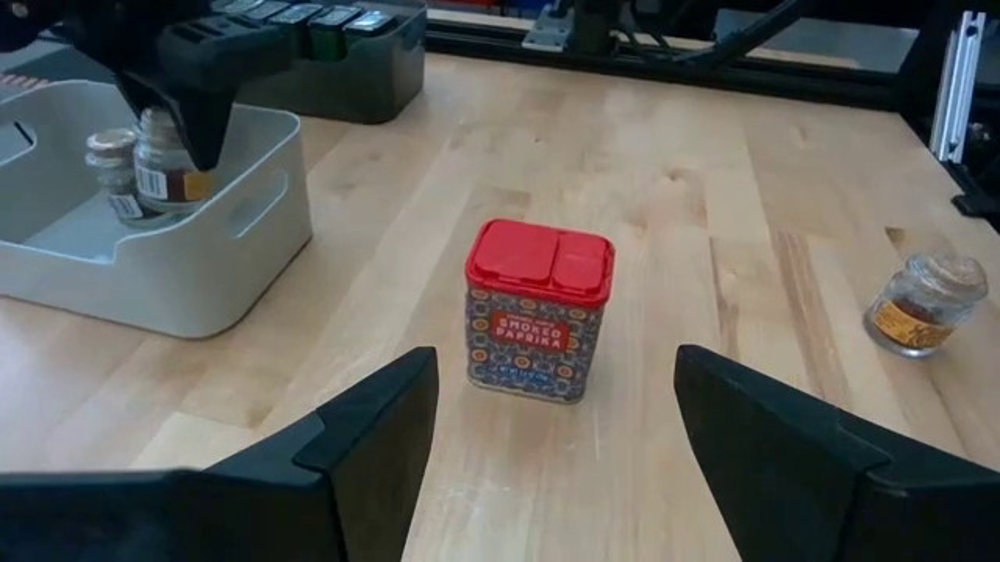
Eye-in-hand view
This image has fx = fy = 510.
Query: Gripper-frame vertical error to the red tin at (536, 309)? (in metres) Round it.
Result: 0.03 metres down.
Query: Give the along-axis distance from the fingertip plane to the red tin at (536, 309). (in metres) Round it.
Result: Roughly 0.11 metres.
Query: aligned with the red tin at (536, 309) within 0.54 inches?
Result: No.
